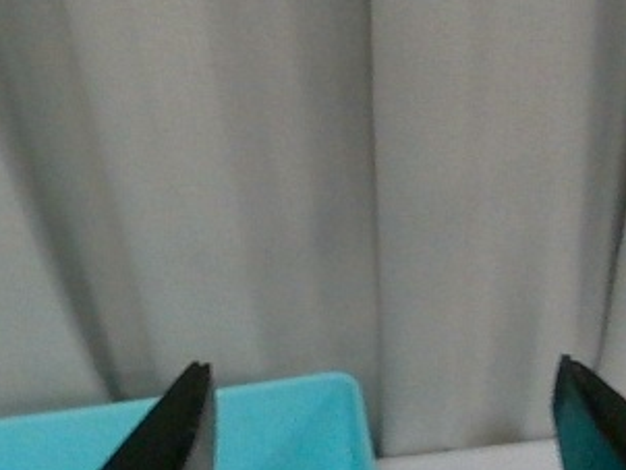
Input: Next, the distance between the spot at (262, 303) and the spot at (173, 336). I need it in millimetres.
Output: 53
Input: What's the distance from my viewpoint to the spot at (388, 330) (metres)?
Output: 0.449
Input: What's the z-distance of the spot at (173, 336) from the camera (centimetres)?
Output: 44.8
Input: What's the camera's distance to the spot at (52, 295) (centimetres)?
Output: 41.3
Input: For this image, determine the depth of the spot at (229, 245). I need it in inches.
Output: 16.2
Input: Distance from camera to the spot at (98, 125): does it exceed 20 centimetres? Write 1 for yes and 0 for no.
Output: 1
